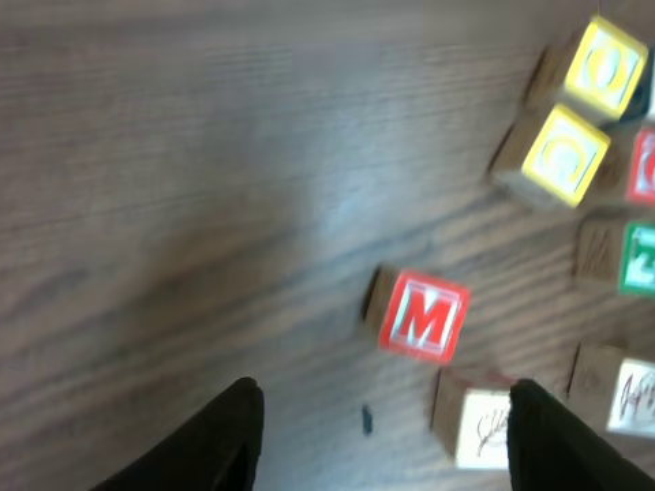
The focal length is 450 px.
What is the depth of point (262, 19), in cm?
18.0
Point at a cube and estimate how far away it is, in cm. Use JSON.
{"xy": [622, 386], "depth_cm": 18.9}
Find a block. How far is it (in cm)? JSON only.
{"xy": [416, 308], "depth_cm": 16.7}
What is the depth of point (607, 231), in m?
0.195
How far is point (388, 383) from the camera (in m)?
0.199
